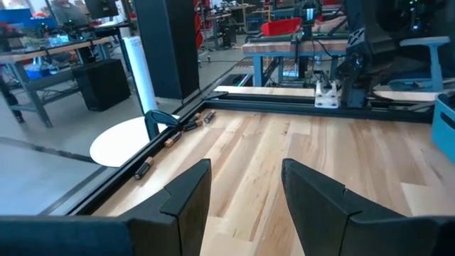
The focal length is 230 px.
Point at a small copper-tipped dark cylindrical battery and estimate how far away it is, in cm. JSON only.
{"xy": [144, 168], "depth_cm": 39.6}
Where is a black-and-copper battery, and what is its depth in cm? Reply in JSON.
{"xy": [175, 137], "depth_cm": 48.3}
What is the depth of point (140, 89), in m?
2.27
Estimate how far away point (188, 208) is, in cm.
6.6
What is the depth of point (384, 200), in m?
0.30
